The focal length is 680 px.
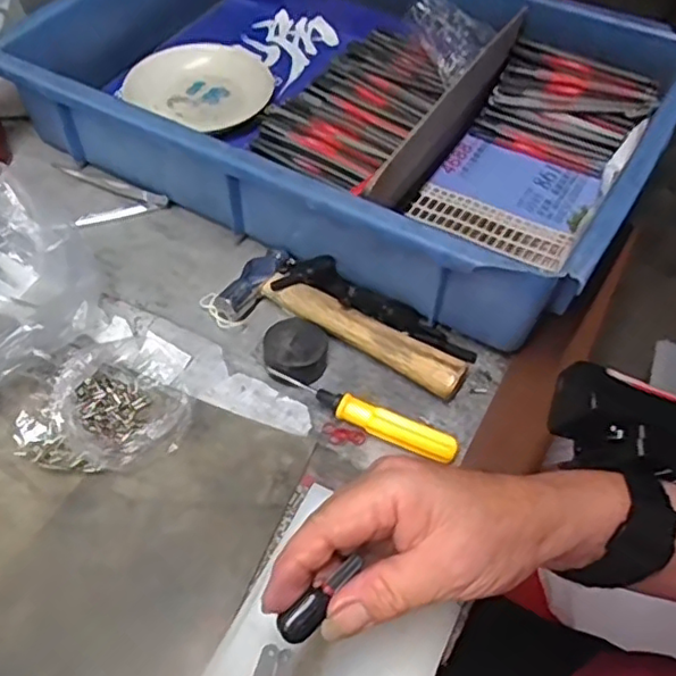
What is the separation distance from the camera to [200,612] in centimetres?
32.0

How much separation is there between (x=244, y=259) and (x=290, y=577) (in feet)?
0.840

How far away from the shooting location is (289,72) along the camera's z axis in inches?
24.30

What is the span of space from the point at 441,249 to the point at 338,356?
0.094 m

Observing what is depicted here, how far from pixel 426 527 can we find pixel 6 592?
0.702 ft

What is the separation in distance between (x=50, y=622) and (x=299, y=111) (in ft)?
1.308

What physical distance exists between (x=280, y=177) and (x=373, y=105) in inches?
6.91

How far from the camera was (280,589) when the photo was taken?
0.265m

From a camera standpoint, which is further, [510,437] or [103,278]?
[103,278]

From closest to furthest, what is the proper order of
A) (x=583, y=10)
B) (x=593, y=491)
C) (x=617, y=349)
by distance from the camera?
(x=593, y=491)
(x=583, y=10)
(x=617, y=349)

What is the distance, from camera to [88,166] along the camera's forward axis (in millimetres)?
529

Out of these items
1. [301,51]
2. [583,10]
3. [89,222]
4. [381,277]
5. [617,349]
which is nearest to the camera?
[381,277]

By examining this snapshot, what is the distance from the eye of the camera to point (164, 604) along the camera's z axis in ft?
1.052

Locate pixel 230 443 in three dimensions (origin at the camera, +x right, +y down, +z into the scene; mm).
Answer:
(-62, 61, 383)

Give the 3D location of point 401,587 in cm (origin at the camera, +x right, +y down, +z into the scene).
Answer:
(2.4, 9.7, 26.1)

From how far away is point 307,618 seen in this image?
0.264 meters

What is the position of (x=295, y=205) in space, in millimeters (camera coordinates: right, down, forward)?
(-27, -80, 423)

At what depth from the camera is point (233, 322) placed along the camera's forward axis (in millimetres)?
441

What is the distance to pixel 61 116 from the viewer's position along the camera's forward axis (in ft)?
1.599

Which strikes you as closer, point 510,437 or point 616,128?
point 510,437

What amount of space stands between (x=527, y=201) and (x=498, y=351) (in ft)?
0.470

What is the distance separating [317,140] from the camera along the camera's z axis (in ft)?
1.686

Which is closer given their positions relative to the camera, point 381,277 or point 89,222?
point 381,277
